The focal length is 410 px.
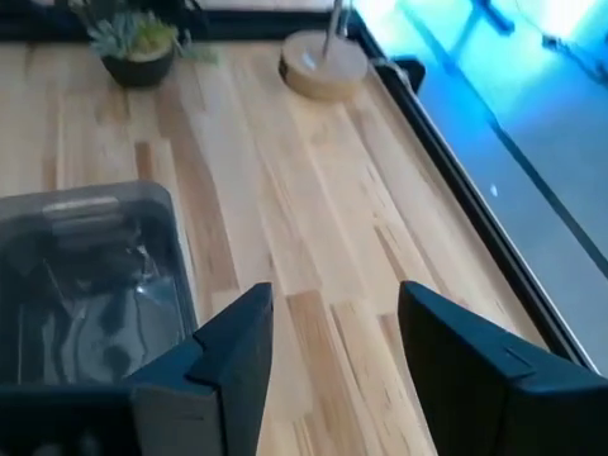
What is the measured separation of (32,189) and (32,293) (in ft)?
0.498

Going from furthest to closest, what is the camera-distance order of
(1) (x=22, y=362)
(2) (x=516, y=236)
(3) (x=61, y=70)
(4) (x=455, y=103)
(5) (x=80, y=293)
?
(4) (x=455, y=103), (2) (x=516, y=236), (3) (x=61, y=70), (5) (x=80, y=293), (1) (x=22, y=362)

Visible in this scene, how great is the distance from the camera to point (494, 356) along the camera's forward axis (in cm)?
6.7

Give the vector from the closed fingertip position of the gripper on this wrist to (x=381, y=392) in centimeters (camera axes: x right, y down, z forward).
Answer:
(6.5, 14.0, 28.7)

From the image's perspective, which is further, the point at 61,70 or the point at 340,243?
the point at 61,70

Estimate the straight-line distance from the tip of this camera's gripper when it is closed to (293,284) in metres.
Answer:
0.339

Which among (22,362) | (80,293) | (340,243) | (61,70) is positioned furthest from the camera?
(61,70)

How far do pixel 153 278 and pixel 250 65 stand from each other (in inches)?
15.83

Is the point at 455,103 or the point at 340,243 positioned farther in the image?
the point at 455,103

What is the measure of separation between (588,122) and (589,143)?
0.225m

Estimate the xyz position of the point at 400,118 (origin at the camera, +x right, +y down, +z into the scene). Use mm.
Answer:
(154, -174, 655)

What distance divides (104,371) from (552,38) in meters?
3.737

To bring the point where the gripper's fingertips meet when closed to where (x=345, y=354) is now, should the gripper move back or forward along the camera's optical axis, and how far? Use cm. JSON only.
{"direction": "forward", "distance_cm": 30.2}

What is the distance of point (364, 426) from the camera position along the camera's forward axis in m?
0.375

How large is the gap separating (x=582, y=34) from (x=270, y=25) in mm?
3471

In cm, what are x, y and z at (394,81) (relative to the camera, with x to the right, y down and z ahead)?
(15.1, -24.5, 68.8)

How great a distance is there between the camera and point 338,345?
1.363ft

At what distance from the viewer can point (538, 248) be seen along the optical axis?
186.4cm

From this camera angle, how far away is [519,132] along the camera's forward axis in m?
2.342

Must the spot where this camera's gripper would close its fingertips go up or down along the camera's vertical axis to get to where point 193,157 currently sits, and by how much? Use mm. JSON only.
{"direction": "up", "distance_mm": 109}

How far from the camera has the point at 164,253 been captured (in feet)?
1.299

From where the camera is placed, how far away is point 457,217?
551mm

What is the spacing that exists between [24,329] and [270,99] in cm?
43.5

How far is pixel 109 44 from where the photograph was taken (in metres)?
0.506

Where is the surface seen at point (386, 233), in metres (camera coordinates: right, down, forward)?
(0.103, 0.007, 0.511)

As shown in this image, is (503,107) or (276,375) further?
(503,107)

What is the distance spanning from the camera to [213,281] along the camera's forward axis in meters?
0.430
